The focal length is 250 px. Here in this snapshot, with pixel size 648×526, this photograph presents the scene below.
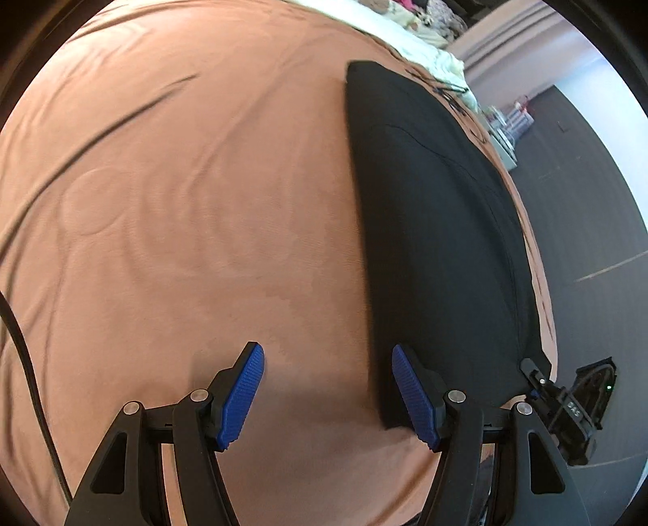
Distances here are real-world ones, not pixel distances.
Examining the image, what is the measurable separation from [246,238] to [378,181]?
0.317 feet

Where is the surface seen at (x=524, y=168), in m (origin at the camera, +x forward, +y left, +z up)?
(1.107, -1.259, 0.715)

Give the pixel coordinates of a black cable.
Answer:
(24, 356)

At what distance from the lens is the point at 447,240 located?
15.3 centimetres

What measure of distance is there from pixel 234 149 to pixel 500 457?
21.5cm

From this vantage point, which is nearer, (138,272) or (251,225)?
(138,272)

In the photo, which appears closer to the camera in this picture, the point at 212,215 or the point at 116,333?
the point at 116,333

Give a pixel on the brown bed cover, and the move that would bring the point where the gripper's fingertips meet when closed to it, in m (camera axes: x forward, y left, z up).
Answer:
(182,202), offset (-0.010, 0.081, 0.079)

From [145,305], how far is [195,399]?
58 millimetres

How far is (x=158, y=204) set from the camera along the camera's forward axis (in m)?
0.112

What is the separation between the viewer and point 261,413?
111mm

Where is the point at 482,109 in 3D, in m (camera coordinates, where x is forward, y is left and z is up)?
(1.055, -0.960, 1.056)

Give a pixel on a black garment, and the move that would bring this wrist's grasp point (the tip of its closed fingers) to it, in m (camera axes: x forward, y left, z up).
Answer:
(438,227), offset (0.022, -0.074, 0.070)

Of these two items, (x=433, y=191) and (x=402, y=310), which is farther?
(x=433, y=191)

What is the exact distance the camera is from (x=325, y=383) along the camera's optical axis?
132mm

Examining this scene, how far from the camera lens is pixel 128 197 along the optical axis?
102mm

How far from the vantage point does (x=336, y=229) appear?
0.167 metres

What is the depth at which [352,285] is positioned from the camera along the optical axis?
160 mm

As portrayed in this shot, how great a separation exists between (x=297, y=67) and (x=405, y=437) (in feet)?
1.273

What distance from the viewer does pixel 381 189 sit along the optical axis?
0.521 ft
